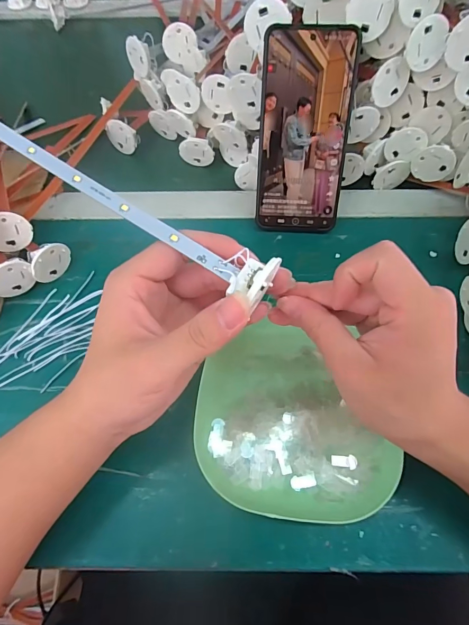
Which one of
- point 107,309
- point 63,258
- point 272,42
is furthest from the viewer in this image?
point 63,258

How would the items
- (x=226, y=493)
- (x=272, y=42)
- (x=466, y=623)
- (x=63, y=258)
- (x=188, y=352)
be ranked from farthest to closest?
(x=466, y=623)
(x=63, y=258)
(x=272, y=42)
(x=226, y=493)
(x=188, y=352)

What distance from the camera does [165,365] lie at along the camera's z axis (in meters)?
0.176

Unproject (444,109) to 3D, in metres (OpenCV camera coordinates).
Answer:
(0.200, -0.193, 0.361)

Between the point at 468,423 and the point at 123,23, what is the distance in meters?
0.780

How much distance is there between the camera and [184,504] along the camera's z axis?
0.270 m

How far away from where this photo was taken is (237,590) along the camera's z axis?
41.5cm

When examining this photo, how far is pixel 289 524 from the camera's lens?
0.260 m

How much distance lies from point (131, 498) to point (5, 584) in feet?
0.269

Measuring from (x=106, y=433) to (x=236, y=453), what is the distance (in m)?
0.106

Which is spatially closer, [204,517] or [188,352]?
[188,352]

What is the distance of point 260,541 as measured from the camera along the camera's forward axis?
257 mm

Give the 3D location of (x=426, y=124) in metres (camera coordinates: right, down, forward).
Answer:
(0.187, -0.183, 0.368)

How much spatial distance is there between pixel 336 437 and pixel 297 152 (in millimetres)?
244

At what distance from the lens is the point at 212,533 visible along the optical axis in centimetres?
26.2

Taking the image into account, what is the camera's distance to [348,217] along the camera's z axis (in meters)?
0.386

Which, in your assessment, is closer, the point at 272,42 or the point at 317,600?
the point at 272,42

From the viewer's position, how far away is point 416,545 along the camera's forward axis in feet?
0.832

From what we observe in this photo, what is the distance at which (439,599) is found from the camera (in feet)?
1.364

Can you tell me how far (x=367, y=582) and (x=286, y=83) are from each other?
51.1 cm

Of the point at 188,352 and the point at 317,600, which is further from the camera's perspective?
the point at 317,600

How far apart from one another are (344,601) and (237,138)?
509mm

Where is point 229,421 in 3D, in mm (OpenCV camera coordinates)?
(-4, 82, 285)
